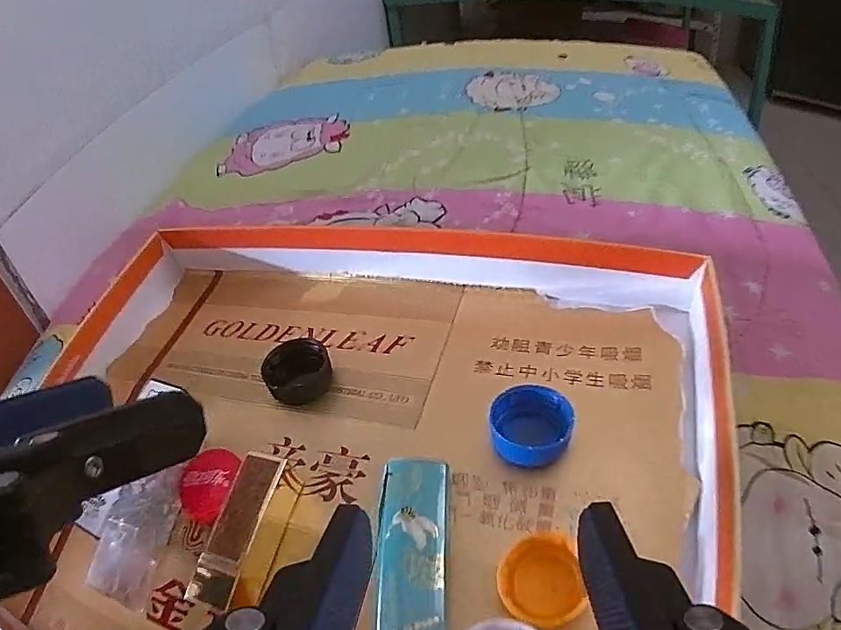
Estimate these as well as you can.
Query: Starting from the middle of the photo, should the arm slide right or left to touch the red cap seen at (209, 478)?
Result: left
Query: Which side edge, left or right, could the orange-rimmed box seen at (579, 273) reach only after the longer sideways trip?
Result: left
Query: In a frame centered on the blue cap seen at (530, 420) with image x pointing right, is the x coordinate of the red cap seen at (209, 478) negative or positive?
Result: negative
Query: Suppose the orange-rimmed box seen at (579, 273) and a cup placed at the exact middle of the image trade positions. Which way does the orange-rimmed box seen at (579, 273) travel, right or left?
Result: left
